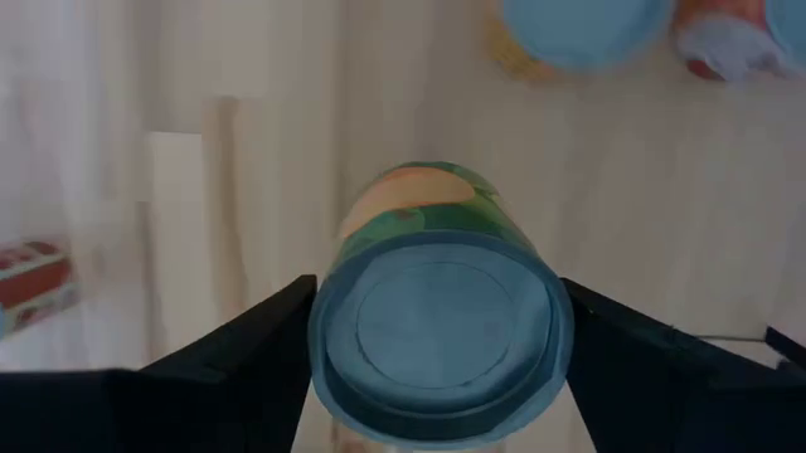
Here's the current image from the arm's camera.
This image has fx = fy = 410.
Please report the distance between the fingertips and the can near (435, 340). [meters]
0.020
